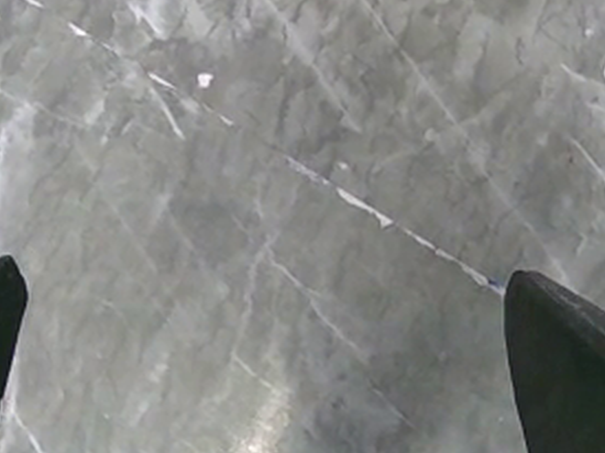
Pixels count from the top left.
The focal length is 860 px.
> Which has more distance from the camera: the surface at (1, 357) or the surface at (179, 163)?
The surface at (179, 163), I'd say.
> In this picture, how far from the camera is the surface at (223, 106)?
The camera is 31.0 centimetres from the surface at (223, 106).
> From the camera, how far is the surface at (397, 23)?
30.5 centimetres from the camera.
> What distance is the surface at (584, 240) from the camera at?
It's roughly 28.0 centimetres from the lens.
